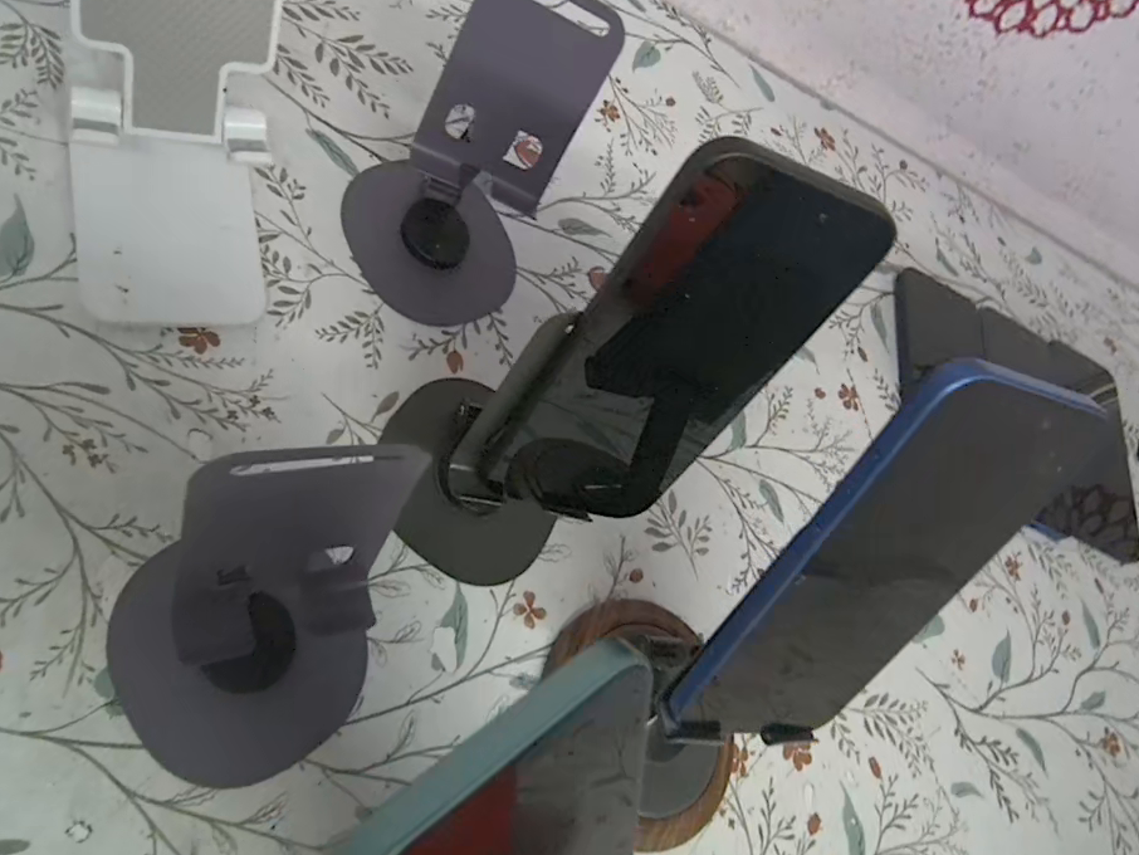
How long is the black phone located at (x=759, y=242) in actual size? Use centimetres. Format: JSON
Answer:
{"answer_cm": 14.1}
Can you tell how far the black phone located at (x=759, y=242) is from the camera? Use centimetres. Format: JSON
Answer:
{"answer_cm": 23.1}
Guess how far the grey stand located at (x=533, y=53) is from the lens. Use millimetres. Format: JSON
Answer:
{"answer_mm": 318}
